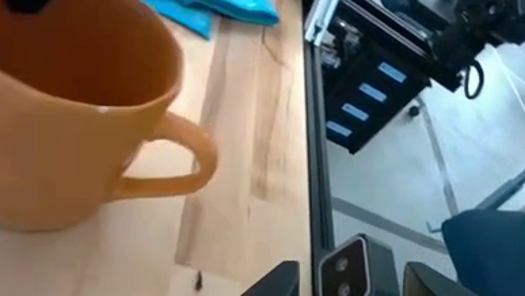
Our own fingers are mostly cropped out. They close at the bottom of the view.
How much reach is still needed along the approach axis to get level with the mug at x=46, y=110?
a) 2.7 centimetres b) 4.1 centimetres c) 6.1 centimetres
b
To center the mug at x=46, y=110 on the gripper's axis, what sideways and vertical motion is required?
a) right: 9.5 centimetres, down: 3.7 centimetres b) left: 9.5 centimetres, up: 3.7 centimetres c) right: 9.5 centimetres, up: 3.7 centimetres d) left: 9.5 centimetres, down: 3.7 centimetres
b
